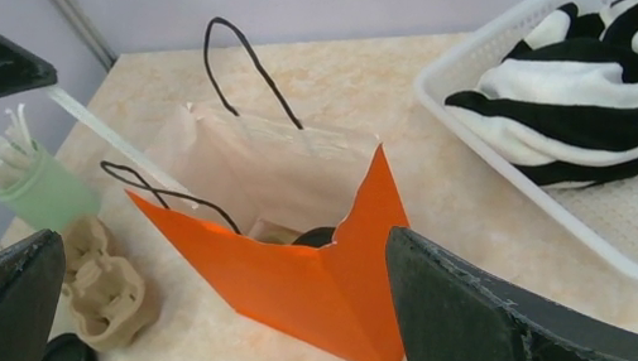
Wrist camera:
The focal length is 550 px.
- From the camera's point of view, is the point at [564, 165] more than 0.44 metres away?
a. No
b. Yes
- b
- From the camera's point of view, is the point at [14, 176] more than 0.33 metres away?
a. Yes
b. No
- a
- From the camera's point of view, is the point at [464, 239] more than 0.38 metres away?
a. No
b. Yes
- b
